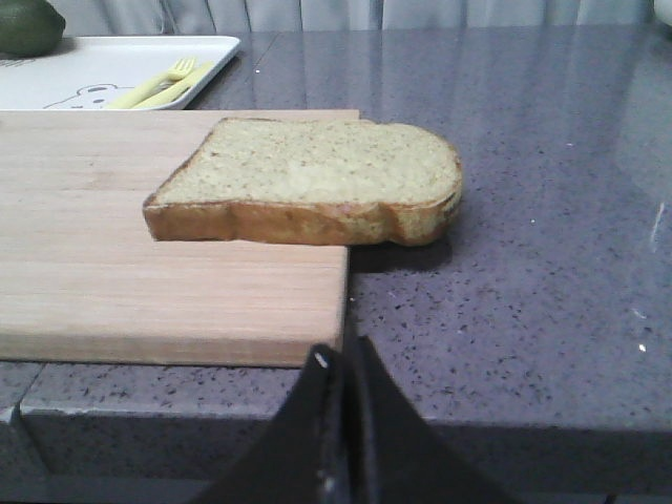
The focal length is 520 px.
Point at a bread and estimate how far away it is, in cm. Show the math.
Position in the image: (314, 180)
Opposite edges: (166, 180), (462, 183)
Span in the image = sqrt((462 - 166)^2 + (183 - 180)^2) = 296 px
True span: about 14.1 cm
Distance = focal length * true span / span in the image = 520 * 14.1 / 296 = 24.8 cm
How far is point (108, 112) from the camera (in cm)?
39.0
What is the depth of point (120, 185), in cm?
28.9
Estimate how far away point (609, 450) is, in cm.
17.0
